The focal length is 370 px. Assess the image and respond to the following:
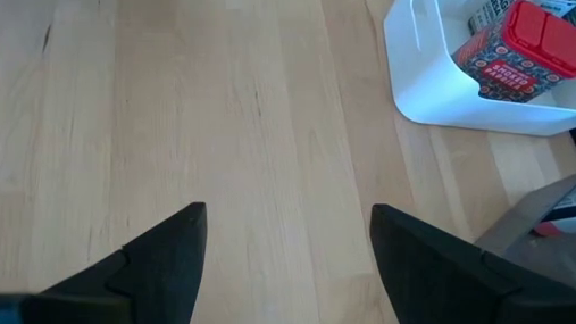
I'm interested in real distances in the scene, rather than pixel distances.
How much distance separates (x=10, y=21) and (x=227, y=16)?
17.3cm

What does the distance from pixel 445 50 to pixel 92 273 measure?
26.9cm

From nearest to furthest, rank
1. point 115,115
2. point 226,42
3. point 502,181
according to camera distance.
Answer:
1. point 115,115
2. point 226,42
3. point 502,181

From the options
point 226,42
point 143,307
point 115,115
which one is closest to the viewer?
point 143,307

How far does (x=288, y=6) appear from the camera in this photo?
0.345 m

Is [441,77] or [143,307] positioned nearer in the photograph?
[143,307]

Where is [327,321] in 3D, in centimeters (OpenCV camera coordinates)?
(2.7, 11.1, 26.2)

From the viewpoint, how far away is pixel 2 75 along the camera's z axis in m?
0.253

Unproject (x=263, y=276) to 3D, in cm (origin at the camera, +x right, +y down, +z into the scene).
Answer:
(-1.8, 8.0, 25.9)

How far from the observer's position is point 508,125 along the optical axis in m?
0.345

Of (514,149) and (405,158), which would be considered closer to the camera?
(405,158)

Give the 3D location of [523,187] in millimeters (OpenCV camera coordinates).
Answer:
(211, 22, 348)

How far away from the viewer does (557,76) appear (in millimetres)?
296

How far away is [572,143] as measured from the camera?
382mm

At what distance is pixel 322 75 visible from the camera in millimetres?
329

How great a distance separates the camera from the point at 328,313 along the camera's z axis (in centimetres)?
26.4

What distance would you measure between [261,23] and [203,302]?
0.238 metres

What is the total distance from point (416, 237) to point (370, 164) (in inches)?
9.15

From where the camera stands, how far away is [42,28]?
273 mm

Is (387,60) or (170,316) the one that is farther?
(387,60)

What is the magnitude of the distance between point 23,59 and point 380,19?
0.317m

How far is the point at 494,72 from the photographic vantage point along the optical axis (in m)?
0.316

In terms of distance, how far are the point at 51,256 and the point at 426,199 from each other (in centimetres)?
28.3
